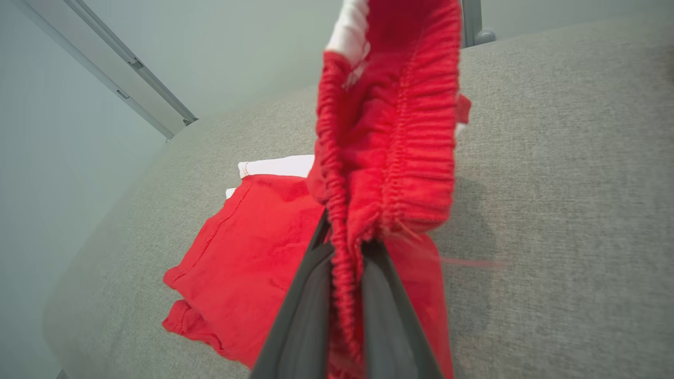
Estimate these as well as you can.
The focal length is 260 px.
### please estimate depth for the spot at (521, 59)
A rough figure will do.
0.23 meters.

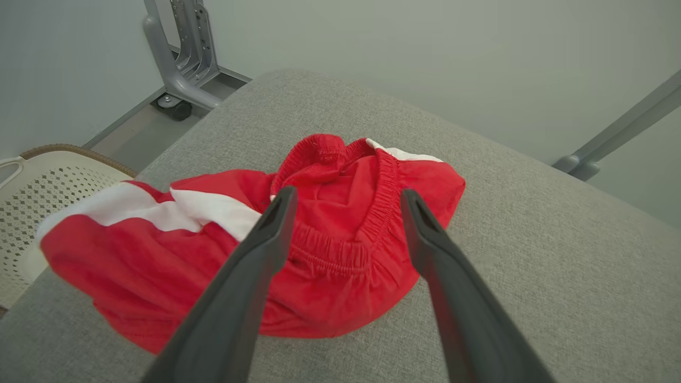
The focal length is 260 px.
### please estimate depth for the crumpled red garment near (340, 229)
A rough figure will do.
0.15 meters.

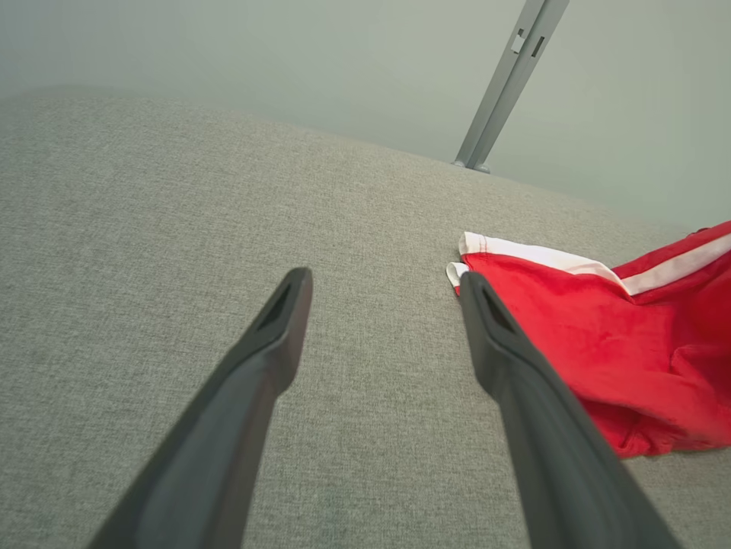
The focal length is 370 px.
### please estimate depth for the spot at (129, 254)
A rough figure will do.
0.21 meters.

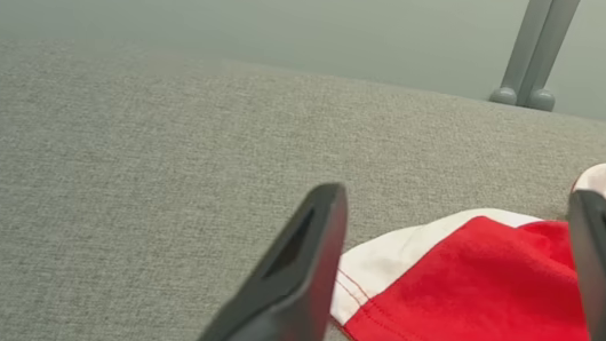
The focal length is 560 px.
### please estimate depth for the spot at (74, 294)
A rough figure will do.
0.23 meters.

